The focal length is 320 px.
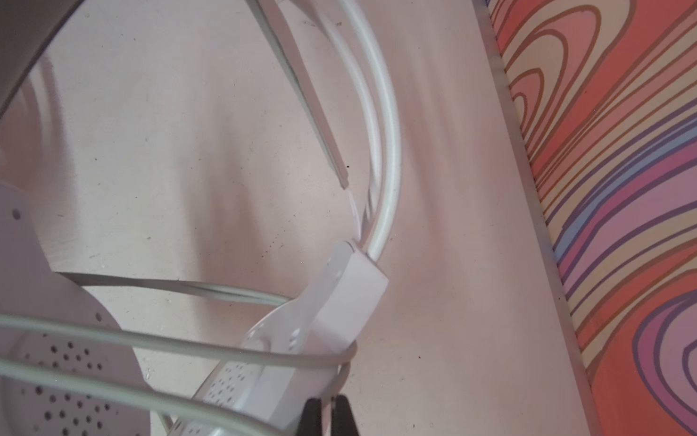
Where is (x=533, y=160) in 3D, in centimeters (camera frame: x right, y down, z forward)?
(21.3, -6.1, 38.7)

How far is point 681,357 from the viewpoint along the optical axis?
305mm

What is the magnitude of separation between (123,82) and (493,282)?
0.37m

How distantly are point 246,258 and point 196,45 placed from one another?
17.0 cm

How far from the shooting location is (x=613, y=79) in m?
0.31

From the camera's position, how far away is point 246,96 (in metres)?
0.27

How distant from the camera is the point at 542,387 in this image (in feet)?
1.10

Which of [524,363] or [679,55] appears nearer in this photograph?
[679,55]

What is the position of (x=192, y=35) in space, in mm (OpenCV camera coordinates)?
(-130, -141, 260)

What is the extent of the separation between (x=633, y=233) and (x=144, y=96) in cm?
44.8

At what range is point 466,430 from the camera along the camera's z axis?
0.980 ft

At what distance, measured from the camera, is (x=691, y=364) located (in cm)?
29.9

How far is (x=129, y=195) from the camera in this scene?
0.752 ft

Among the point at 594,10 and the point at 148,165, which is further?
the point at 594,10

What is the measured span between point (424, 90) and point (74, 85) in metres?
0.30

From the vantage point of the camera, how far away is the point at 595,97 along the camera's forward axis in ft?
1.06

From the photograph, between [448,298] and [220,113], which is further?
[448,298]

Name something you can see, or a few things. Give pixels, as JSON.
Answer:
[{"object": "grey-white cable", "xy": [186, 407]}, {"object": "perforated earcups", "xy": [40, 393]}]
